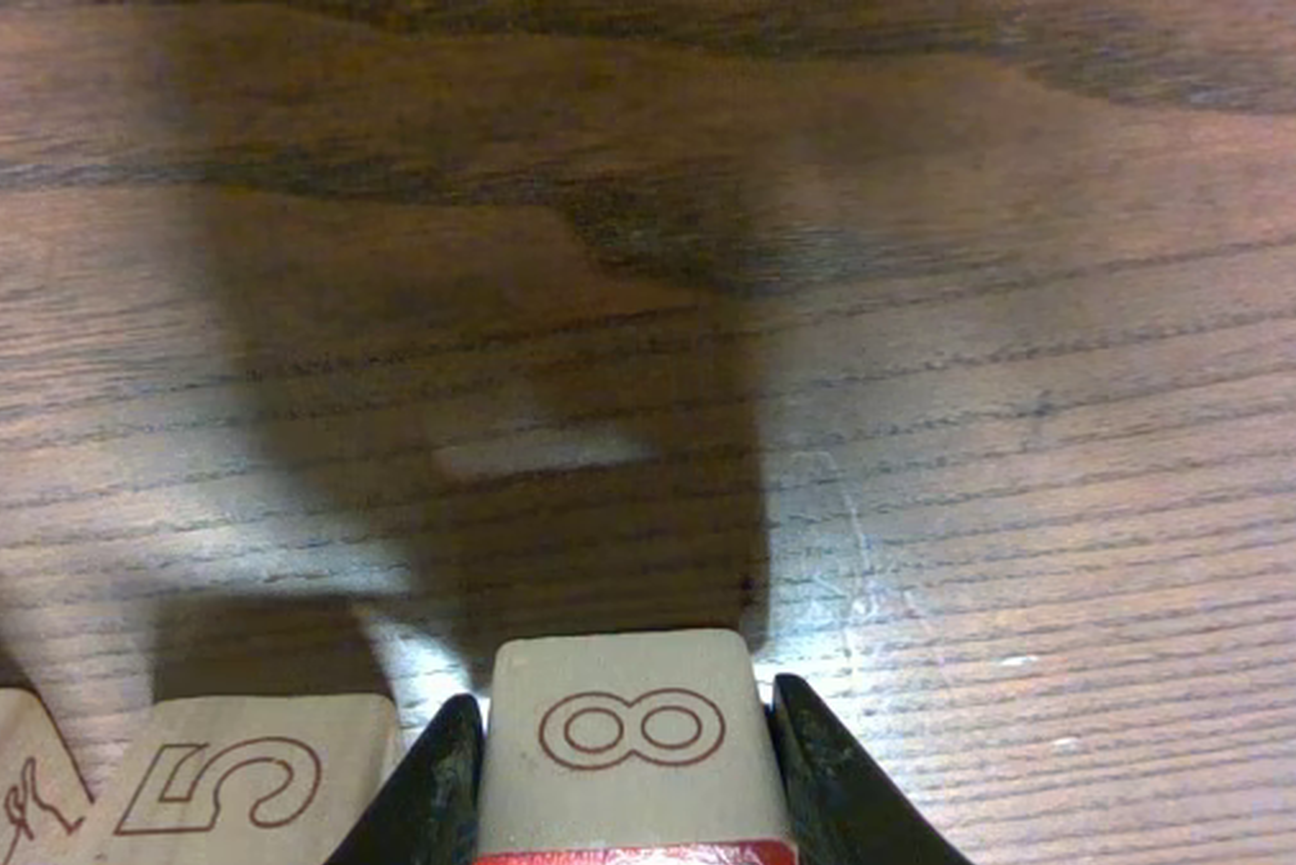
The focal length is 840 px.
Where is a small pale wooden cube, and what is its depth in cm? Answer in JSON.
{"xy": [252, 771], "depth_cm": 9.5}
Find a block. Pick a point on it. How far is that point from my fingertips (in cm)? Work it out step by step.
Where the fingertips would meet: pixel (606, 764), depth ≈ 9.5 cm
Block: pixel (635, 832), depth ≈ 7.7 cm
Forward = object depth − fingertip depth = 7.7 − 9.5 = -1.8 cm
Right of the fingertips ≈ 0.3 cm
Down from the fingertips ≈ 0.0 cm
Straight-line distance = √(forward² + right² + down²) = √((-1.8)² + 0.3² + 0.0²) = 1.8 cm
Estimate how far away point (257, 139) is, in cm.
7.5
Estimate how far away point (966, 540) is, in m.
0.10
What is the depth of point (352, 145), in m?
0.07
